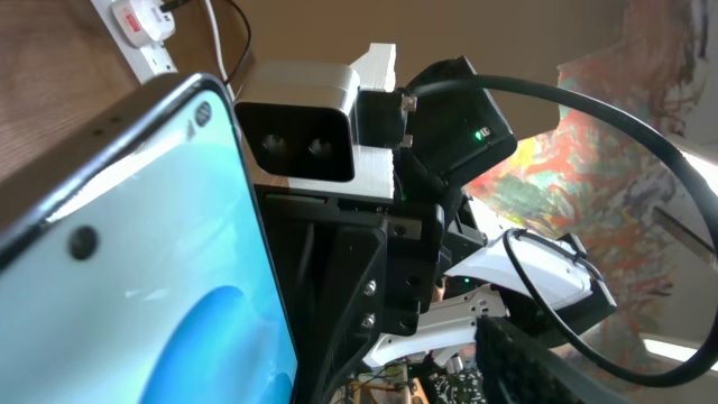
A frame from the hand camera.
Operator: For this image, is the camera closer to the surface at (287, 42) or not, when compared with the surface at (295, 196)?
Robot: no
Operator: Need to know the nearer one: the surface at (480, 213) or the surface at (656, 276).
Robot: surface at (480, 213)
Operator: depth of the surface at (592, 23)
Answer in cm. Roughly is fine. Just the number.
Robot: 79
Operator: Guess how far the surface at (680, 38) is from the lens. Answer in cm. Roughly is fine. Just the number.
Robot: 221
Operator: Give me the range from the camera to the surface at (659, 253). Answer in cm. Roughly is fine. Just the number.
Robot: 287
